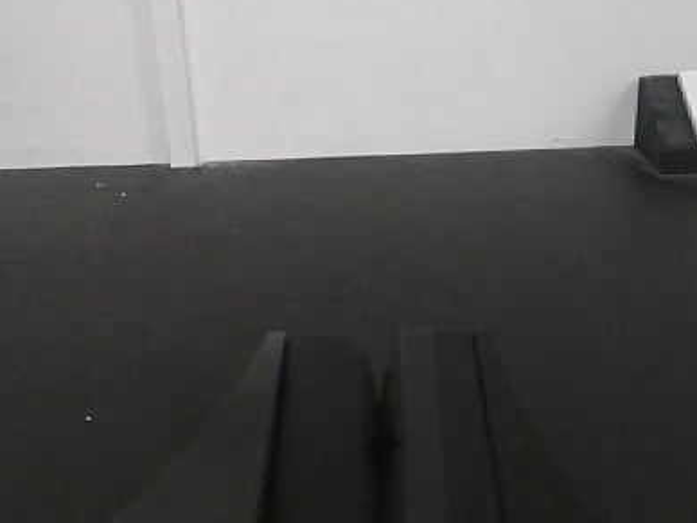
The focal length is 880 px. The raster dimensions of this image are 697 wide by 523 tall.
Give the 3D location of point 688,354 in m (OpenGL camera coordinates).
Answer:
(0.181, -0.049, -0.477)

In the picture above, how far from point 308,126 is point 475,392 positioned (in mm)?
729

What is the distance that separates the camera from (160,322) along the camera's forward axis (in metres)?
0.545

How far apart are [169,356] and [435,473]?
0.433 metres

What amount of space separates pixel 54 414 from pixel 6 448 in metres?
0.030

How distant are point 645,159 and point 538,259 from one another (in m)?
0.234

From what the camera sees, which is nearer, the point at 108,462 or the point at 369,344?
the point at 108,462

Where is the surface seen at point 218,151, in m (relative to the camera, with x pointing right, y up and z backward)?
(-0.121, 0.102, -0.830)

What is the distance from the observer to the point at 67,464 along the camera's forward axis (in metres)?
0.425

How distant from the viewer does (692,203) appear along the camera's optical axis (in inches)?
26.56

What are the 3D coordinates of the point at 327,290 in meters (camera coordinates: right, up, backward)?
(-0.013, -0.018, -0.572)

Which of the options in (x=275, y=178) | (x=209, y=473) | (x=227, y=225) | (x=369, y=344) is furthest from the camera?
(x=275, y=178)

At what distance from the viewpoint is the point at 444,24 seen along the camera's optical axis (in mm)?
773

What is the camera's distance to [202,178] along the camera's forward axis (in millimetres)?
784

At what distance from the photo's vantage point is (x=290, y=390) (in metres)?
0.106

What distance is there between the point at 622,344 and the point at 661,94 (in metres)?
0.353

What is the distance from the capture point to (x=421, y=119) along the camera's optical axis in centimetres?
81.1

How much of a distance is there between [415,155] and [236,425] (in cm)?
72.9

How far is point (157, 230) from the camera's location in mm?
682

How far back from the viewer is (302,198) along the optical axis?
2.389 ft

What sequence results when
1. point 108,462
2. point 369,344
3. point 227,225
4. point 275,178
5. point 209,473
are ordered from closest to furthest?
point 209,473 < point 108,462 < point 369,344 < point 227,225 < point 275,178

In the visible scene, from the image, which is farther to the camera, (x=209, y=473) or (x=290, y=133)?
(x=290, y=133)

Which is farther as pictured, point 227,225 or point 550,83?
point 550,83
